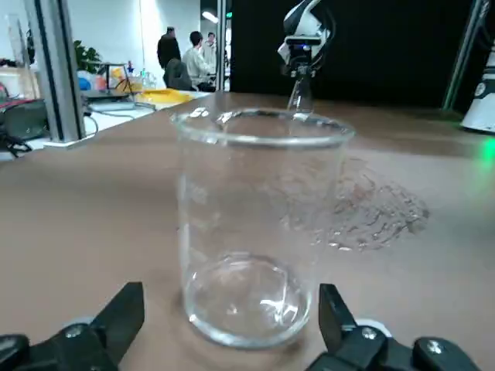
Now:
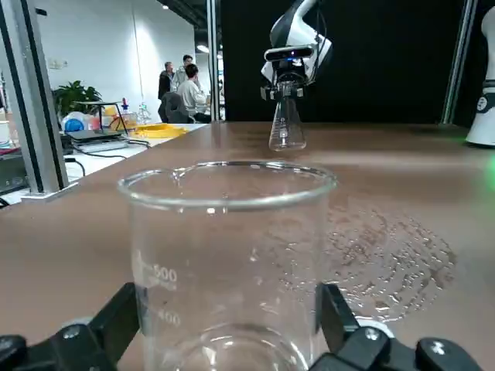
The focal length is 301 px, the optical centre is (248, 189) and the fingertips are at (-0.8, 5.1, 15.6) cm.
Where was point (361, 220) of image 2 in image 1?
[353, 182]
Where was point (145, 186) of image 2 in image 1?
[194, 123]
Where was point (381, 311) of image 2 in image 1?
[361, 245]
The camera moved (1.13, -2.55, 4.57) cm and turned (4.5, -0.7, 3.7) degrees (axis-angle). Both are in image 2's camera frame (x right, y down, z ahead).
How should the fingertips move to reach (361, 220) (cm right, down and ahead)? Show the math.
In image 1: (353, 182)
Lens distortion: small
With the camera's turn undone = (353, 182) rotated by (-4.5, 0.7, -3.7) degrees = (357, 199)
Disparity in y = 199 - 220 = -21 px
Pixels from centre = 199 - 189 = 10 px
Depth = (focal length · move down - pixels from centre · move ahead) / disparity = (301 · (-2.55) - 10 · 4.57) / (-21) = (-767.55 - 45.7) / (-21) = -813.25 / (-21) = 38.7 cm
Right of the camera = (x - centre x) · depth / focal length = (361 - 248) · 38.7 / 301 = 14.5 cm
Down from the camera = (y - centre y) · depth / focal length = (220 - 189) · 38.7 / 301 = 4.0 cm
Offset = (right, down, depth) - fingertips = (14.5, 4.0, 38.7) - (-0.8, 5.1, 15.6) = (15.3, -1.1, 23.1) cm
Between the fingers? no
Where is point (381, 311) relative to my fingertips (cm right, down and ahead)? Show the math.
In image 1: (361, 245)
Lens distortion: small
With the camera's turn undone = (361, 245) rotated by (-4.5, 0.7, -3.7) degrees = (371, 262)
Disparity in y = 262 - 311 = -49 px
Pixels from centre = 262 - 189 = 73 px
Depth = (focal length · move down - pixels from centre · move ahead) / disparity = (301 · (-2.55) - 73 · 4.57) / (-49) = (-767.55 - 333.61) / (-49) = -1101.16 / (-49) = 22.5 cm
Right of the camera = (x - centre x) · depth / focal length = (381 - 248) · 22.5 / 301 = 9.9 cm
Down from the camera = (y - centre y) · depth / focal length = (311 - 189) · 22.5 / 301 = 9.1 cm
Offset = (right, down, depth) - fingertips = (9.9, 9.1, 22.5) - (-0.8, 5.1, 15.6) = (10.7, 4.0, 6.9) cm
Between the fingers? no
